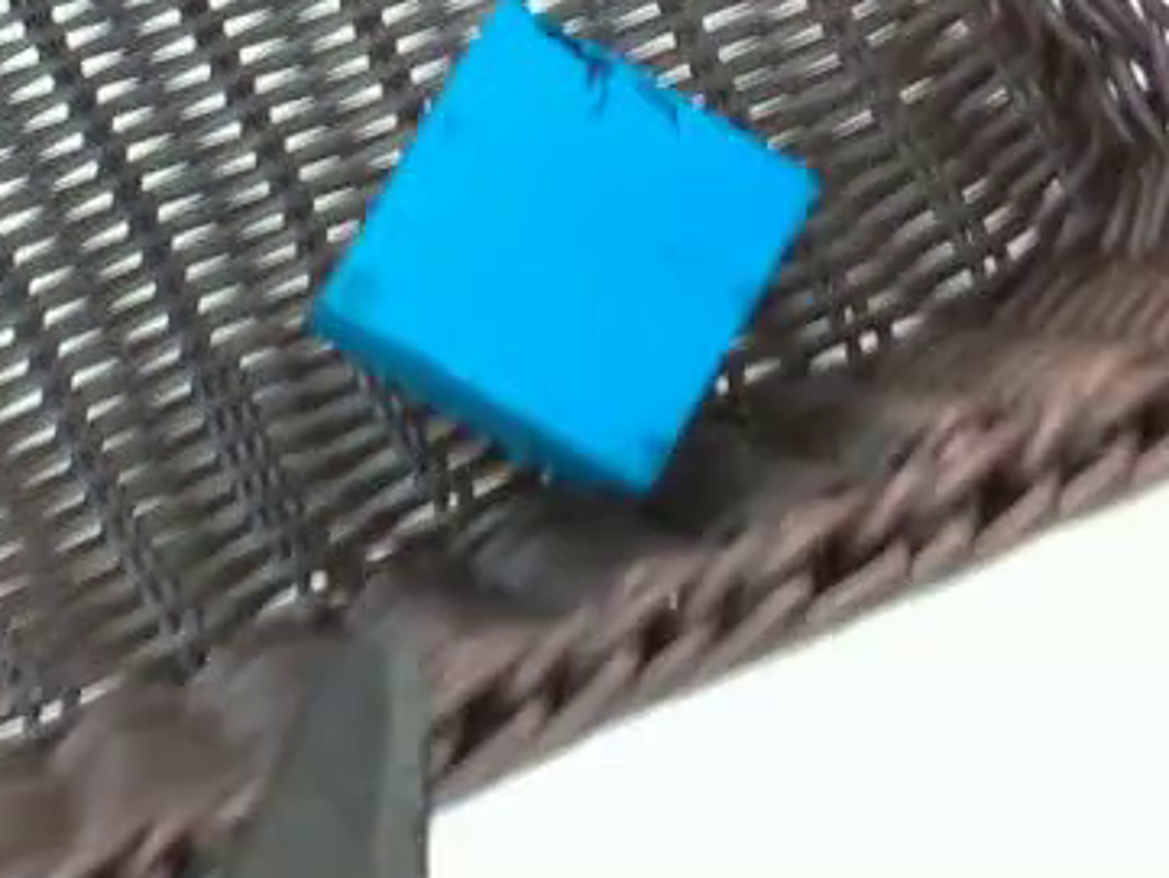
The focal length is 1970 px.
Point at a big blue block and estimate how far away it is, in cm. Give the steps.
Position in the image: (555, 273)
Endpoints: (401, 160), (725, 350)
Size in pixels = sqrt((725 - 401)^2 + (350 - 160)^2) = 376 px
Physical size ≈ 5.2 cm
Distance from the camera = focal length * physical size / size in pixels = 1970 * 5.2 / 376 = 27.2 cm
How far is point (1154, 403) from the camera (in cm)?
26.0
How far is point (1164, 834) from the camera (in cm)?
41.5
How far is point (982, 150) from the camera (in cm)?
37.6
